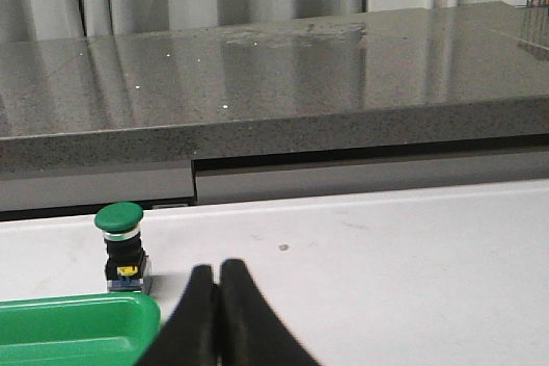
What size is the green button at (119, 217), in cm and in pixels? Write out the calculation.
Physical size ≈ 3.7 cm
Endpoints: (95, 217), (142, 217)
Size in the image = 142 - 95 = 47 px
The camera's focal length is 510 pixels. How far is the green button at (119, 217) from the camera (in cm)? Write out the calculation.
Depth = focal length · physical size / size in the image = 510 · 3.7 / 47 = 40.1 cm
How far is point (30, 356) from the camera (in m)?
0.38
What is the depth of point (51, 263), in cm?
48.5
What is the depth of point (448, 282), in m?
0.41
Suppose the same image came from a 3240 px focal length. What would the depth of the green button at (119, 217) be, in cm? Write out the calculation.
Depth = focal length · physical size / size in the image = 3240 · 3.7 / 47 = 255.1 cm
